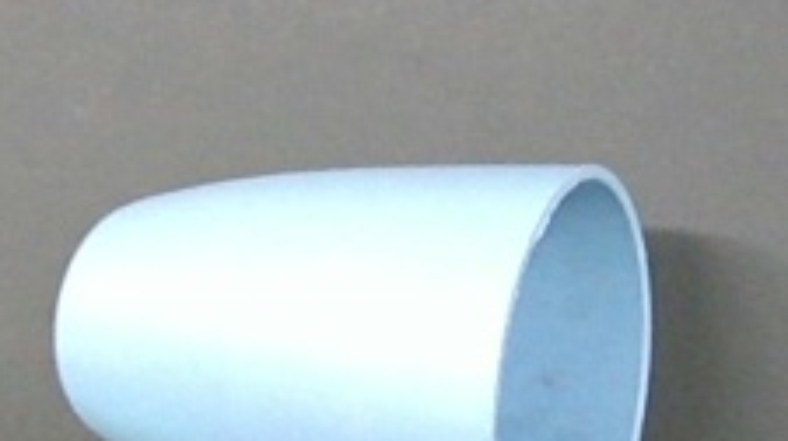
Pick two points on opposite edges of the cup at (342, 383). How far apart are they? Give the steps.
Actual span ≈ 11.5 cm
Endpoints: (61, 383), (646, 383)
Span in the image = 646 − 61 = 585 px
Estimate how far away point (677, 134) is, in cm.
27.8
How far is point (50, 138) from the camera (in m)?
0.343
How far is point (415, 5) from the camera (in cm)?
30.2
